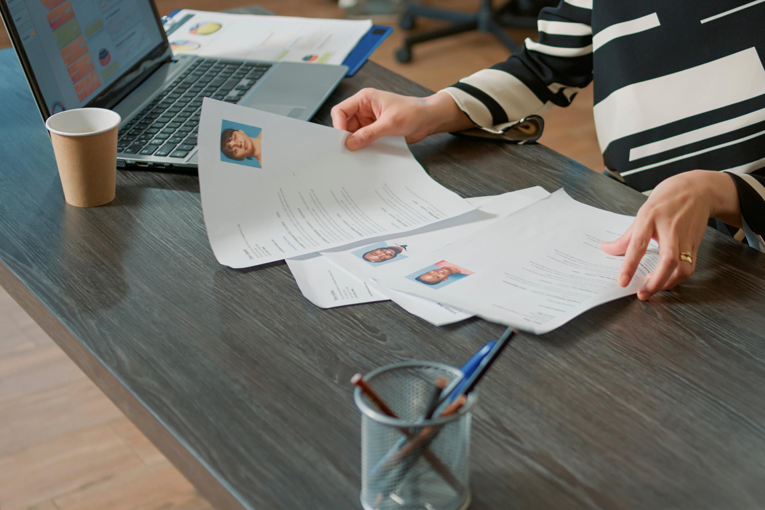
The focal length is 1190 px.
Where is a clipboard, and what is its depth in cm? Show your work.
Position in the image: (348, 61)
Endpoints: (161, 23), (377, 47)
Size in pixels = √((377 − 161)² + (47 − 23)²) = 217 px
Physical size ≈ 25.6 cm
Distance from the camera = focal length × physical size / size in pixels = 1190 × 25.6 / 217 = 140.4 cm
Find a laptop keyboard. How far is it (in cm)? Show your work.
Position in the image: (185, 107)
Endpoints: (118, 154), (264, 63)
Size in pixels = √((264 − 118)² + (154 − 63)²) = 172 px
Physical size ≈ 17.3 cm
Distance from the camera = focal length × physical size / size in pixels = 1190 × 17.3 / 172 = 119.7 cm
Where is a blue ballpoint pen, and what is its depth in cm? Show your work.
Position in the image: (443, 395)
Endpoints: (369, 477), (495, 340)
Size in pixels = √((495 − 369)² + (477 − 340)²) = 186 px
Physical size ≈ 12.1 cm
Distance from the camera = focal length × physical size / size in pixels = 1190 × 12.1 / 186 = 77.4 cm
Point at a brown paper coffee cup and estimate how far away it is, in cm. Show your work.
Position in the image: (86, 153)
Endpoints: (81, 108), (91, 206)
Size in pixels = √((91 − 81)² + (206 − 108)²) = 99 px
Physical size ≈ 8.6 cm
Distance from the camera = focal length × physical size / size in pixels = 1190 × 8.6 / 99 = 103.4 cm
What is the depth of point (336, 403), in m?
0.815
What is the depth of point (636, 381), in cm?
84.1
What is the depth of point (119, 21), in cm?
122.8
